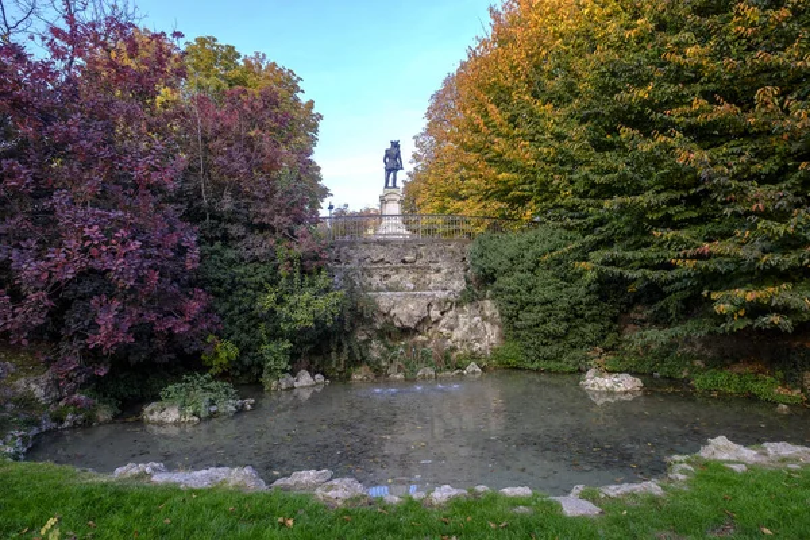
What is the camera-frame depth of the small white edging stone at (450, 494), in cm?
417.6
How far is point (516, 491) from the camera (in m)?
4.336
